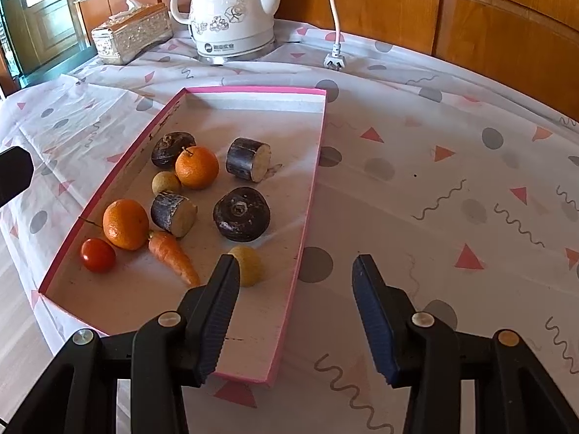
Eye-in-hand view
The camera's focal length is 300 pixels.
**Question:** If one person said the tomato at (98, 255) is left of the dark round fruit at (240, 216) and another said the dark round fruit at (240, 216) is left of the tomato at (98, 255), which claim would be wrong, the second claim or the first claim?
**Answer:** the second claim

**Question:** Someone told to hand over the left one of the tomato at (98, 255) and the dark round fruit at (240, 216), as seen in this photo, gives the tomato at (98, 255). Was that wrong?
**Answer:** no

